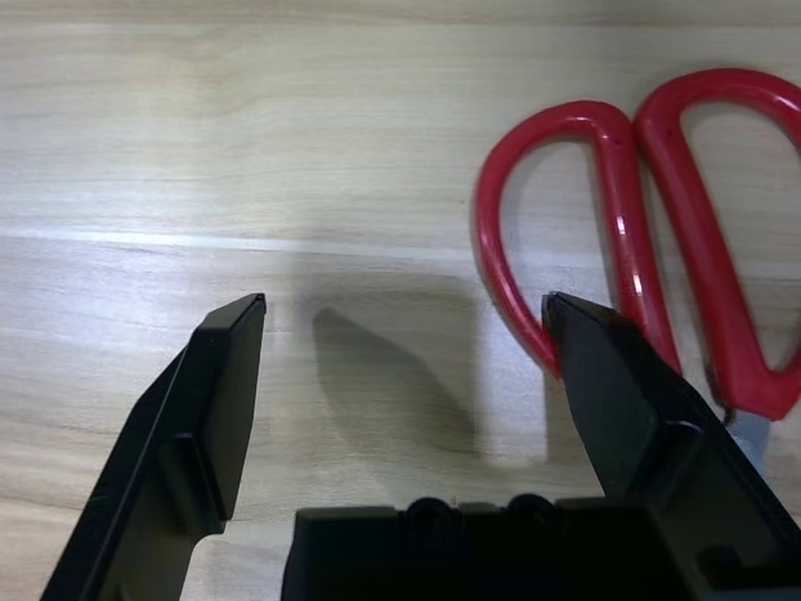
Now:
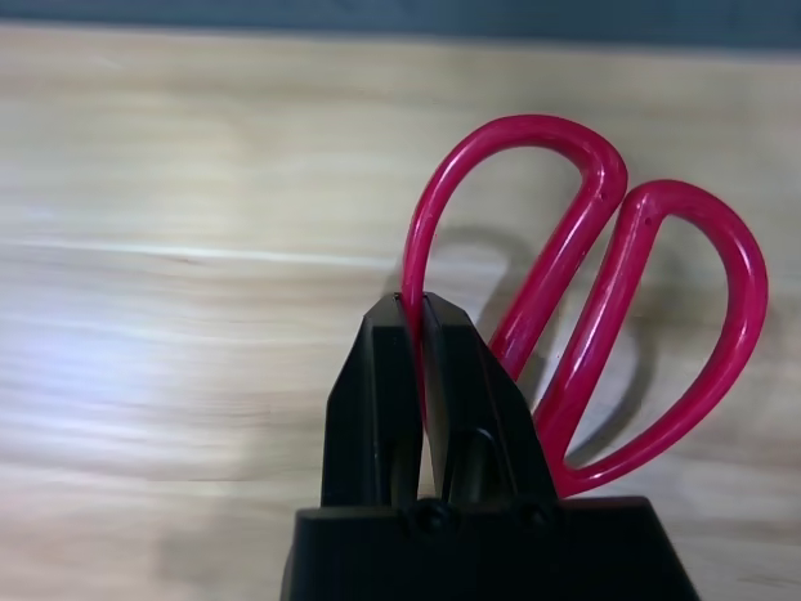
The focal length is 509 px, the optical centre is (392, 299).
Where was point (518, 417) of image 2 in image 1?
on the gripper
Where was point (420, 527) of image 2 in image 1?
on the gripper
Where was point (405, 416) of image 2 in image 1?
on the gripper
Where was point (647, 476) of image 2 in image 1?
hidden
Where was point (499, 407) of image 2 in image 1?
on the gripper
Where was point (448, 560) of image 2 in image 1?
on the gripper
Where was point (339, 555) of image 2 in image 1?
on the gripper
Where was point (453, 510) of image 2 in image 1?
on the gripper
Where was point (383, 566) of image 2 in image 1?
on the gripper
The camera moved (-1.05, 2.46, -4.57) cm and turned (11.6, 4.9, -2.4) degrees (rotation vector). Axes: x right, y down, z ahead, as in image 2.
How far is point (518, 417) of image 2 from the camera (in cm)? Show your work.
In image 1: it moves with the camera, so can't triangulate
Estimated depth ≈ 9.0 cm
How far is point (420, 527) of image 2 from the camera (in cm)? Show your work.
In image 1: it moves with the camera, so can't triangulate
Estimated depth ≈ 6.4 cm
